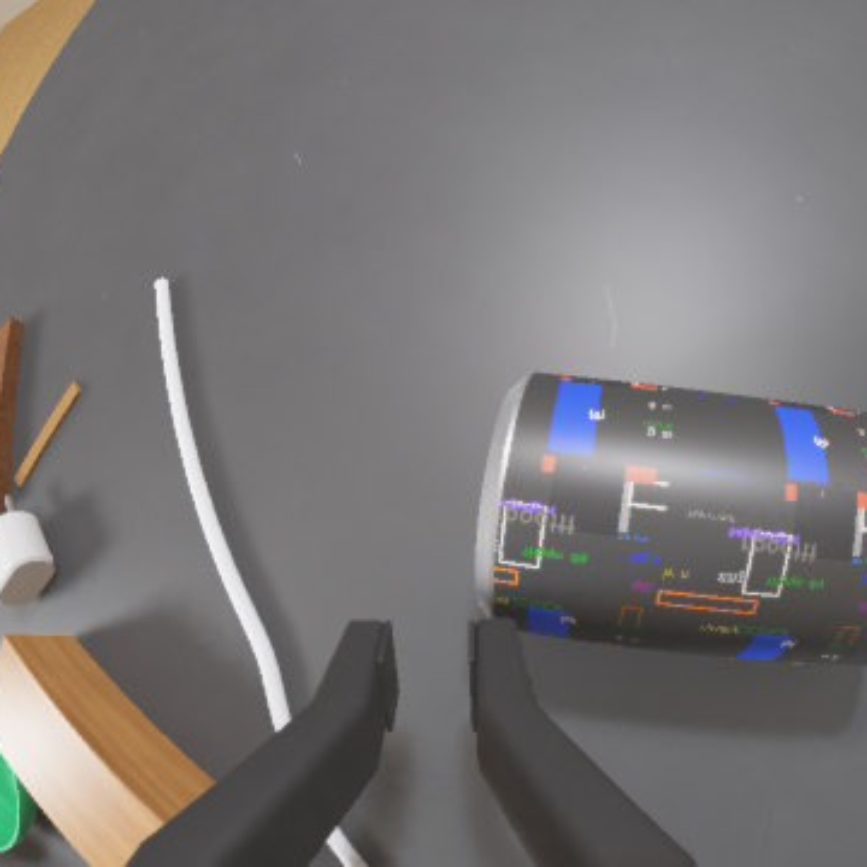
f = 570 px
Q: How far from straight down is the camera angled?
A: About 22°.
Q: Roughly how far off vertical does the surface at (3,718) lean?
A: About 90°.
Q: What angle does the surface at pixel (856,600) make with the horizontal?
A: About 31°.
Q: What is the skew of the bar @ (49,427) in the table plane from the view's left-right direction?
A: About 49°.
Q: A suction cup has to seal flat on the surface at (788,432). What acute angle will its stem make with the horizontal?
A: About 56°.
